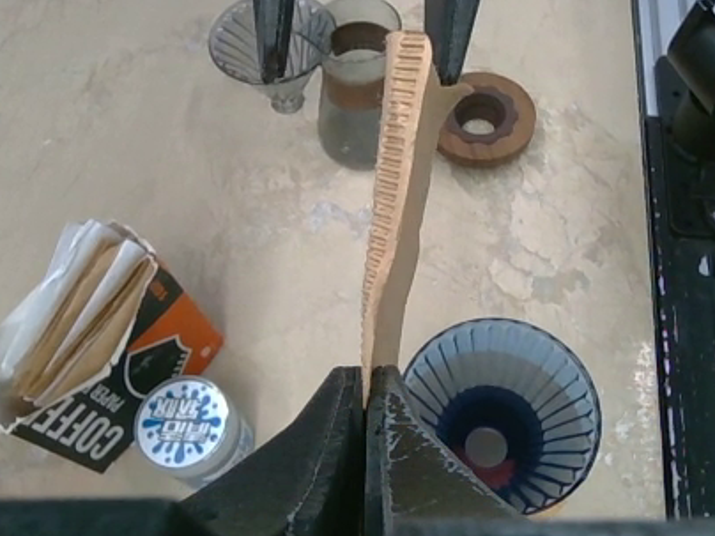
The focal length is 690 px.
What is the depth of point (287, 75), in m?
0.616
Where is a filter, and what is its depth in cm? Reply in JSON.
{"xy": [494, 384], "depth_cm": 37.6}
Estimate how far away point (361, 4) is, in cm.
55.9
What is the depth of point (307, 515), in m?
0.072
